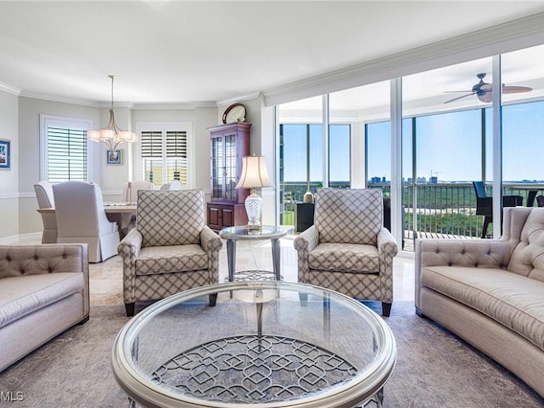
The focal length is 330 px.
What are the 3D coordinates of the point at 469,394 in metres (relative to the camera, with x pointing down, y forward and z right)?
(0.91, 1.61, 0.94)

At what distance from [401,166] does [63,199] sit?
4.39 m

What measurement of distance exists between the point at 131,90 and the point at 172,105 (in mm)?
1190

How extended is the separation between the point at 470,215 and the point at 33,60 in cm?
622

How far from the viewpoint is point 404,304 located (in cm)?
279

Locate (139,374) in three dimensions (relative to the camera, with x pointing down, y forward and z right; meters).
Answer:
(0.56, 1.07, -0.43)

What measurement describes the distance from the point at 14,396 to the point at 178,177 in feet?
18.5

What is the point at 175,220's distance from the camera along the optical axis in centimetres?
303

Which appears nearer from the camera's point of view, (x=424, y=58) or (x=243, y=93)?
(x=424, y=58)

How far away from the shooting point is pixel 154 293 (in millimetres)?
2522

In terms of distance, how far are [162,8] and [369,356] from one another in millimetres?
3276

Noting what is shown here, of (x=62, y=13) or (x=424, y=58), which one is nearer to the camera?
(x=62, y=13)

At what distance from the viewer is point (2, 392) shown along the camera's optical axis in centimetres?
157

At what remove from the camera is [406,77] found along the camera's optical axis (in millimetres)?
4525

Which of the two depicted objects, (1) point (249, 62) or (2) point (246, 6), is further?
(1) point (249, 62)

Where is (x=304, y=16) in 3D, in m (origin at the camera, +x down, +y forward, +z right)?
(-1.82, 3.23, 0.31)

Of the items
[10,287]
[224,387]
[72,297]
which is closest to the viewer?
[224,387]

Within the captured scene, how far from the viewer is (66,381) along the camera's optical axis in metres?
1.67

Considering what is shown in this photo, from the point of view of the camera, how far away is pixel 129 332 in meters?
1.38

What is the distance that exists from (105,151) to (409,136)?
18.6ft

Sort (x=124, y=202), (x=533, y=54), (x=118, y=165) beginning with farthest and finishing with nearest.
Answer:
(x=118, y=165)
(x=124, y=202)
(x=533, y=54)

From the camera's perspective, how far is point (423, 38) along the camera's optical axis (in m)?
3.78

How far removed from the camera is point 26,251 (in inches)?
85.9
